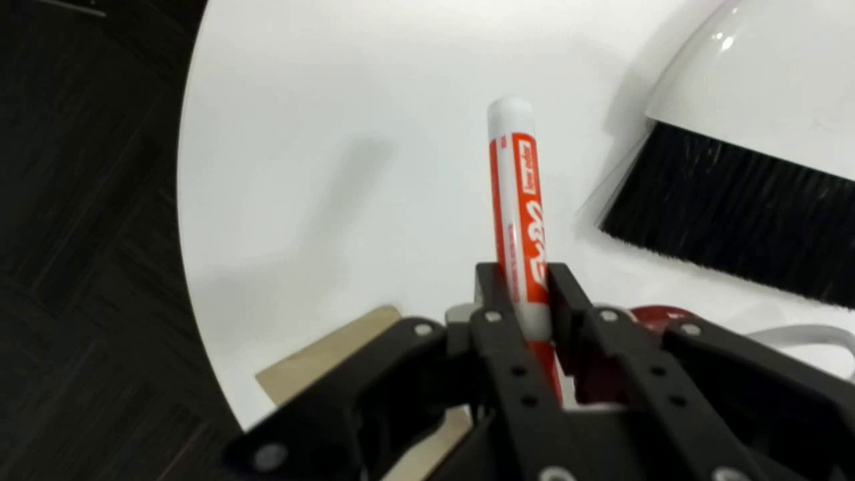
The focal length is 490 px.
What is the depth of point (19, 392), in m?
1.16
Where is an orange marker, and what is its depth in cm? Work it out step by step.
Position in the image: (518, 201)
Endpoints: (497, 252), (545, 247)
Apparent span = sqrt((545 - 497)^2 + (252 - 247)^2) = 48 px
Real span: about 1.6 cm
Distance from the camera = focal length * real span / apparent span = 490 * 1.6 / 48 = 16.3 cm
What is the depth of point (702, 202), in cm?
25.2
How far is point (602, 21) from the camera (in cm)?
24.3
